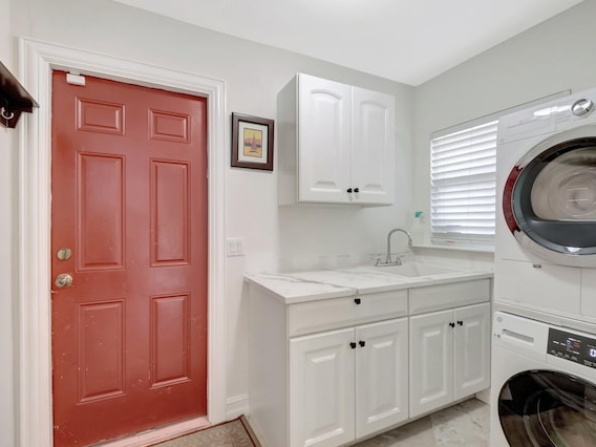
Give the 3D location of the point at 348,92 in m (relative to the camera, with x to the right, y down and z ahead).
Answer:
(0.32, -0.83, 1.90)

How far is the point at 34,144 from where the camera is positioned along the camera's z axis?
1.38m

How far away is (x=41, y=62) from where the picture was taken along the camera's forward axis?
1.40 m

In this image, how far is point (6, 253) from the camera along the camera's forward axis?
130cm

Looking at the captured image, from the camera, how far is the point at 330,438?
1463 mm

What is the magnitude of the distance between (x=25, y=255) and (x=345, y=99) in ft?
6.32

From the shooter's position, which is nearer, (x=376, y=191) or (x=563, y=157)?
(x=563, y=157)

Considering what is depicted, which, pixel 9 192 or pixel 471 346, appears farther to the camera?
pixel 471 346

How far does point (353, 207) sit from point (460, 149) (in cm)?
94

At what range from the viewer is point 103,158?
1.58 meters

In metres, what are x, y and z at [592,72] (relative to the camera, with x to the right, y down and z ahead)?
(1.58, -0.81, 1.65)

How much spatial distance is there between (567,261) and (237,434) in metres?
1.82

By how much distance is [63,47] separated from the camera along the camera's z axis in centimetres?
144

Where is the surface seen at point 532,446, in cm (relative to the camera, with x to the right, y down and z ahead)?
(94, 89, 122)

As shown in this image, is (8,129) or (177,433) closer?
(8,129)

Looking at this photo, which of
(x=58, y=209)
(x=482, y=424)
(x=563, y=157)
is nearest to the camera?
(x=563, y=157)

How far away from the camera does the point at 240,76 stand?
1.89 metres

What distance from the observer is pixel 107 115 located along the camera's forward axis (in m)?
1.59

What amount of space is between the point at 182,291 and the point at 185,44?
147cm

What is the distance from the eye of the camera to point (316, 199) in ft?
5.90

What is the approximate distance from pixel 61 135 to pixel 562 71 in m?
2.78

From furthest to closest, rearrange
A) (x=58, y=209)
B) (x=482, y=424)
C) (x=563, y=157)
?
(x=482, y=424)
(x=58, y=209)
(x=563, y=157)

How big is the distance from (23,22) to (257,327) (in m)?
1.94
